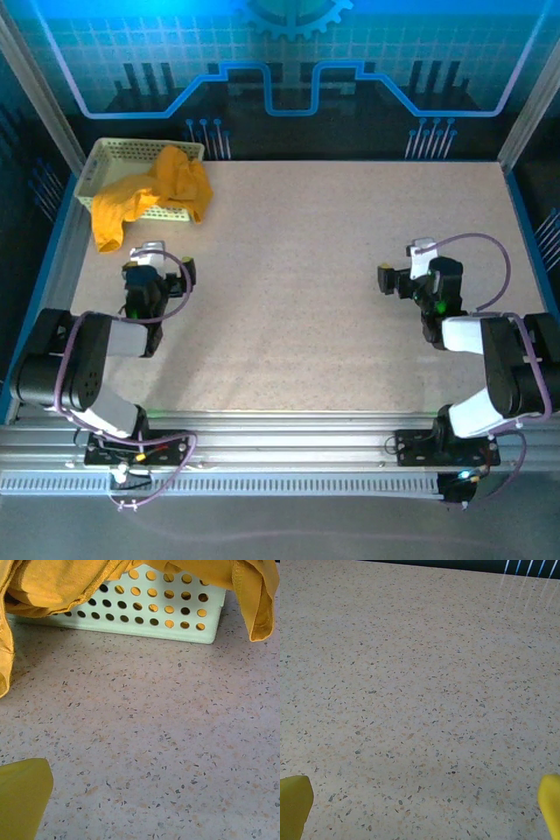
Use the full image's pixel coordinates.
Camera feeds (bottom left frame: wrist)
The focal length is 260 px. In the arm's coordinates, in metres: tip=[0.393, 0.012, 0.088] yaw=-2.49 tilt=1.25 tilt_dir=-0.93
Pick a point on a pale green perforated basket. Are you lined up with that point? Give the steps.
Pale green perforated basket: at (161, 614)
Going straight down, the gripper lands at: (173, 832)
Gap right in the picture ≈ -0.015 m
Gap up in the picture ≈ 0.169 m
Picture right, in the arm's axes = (cos(yaw), sin(yaw)) = (cos(-2.49), sin(-2.49)) = (-0.795, -0.606)
Picture up, in the arm's axes = (-sin(yaw), cos(yaw)) = (0.606, -0.795)
Move = gap right × picture right + gap up × picture up = -0.015 × (-0.795, -0.606) + 0.169 × (0.606, -0.795) = (0.114, -0.125) m
Target = tip + move = (0.393, 0.012) + (0.114, -0.125) = (0.507, -0.113) m
Length of the move = √(0.114² + (-0.125)²) = 0.169 m
Lined up (within 0.02 m)? 0.169 ≥ 0.02, so no
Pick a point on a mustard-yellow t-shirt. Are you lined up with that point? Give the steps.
Mustard-yellow t-shirt: at (62, 562)
Going straight down, the gripper lands at: (173, 832)
Gap right in the picture ≈ -0.075 m
Gap up in the picture ≈ 0.125 m
Picture right, in the arm's axes = (cos(yaw), sin(yaw)) = (cos(-2.49), sin(-2.49)) = (-0.795, -0.606)
Picture up, in the arm's axes = (-sin(yaw), cos(yaw)) = (0.606, -0.795)
Move = gap right × picture right + gap up × picture up = -0.075 × (-0.795, -0.606) + 0.125 × (0.606, -0.795) = (0.135, -0.054) m
Target = tip + move = (0.393, 0.012) + (0.135, -0.054) = (0.528, -0.042) m
Length of the move = √(0.135² + (-0.054)²) = 0.145 m
Lined up (within 0.02 m)? 0.145 ≥ 0.02, so no
